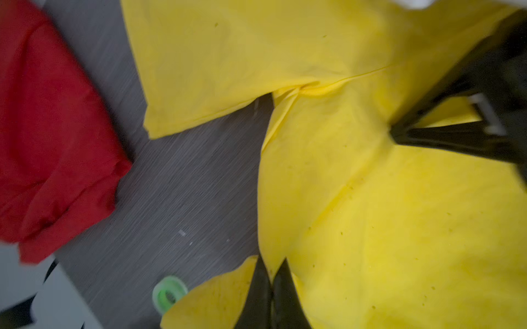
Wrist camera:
**Question:** Tell me the sideways offset of the red shorts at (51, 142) relative to the end effector. Answer in cm. Count right as positive.
**Answer:** -28.2

**Question:** wrist view, how much up or down to line the jaws with the small green tape roll in cm? Count down as positive.
**Answer:** +18.7

**Question:** How far to the left or right of where the gripper is pointing is the small green tape roll in cm? Use signs: + is right.
**Answer:** -13.7

**Question:** How far away along the pointing direction is the small green tape roll from the gripper fingertips in cm?
**Answer:** 9.1

**Question:** From the camera, how far is the red shorts in cm?
**Answer:** 24.1

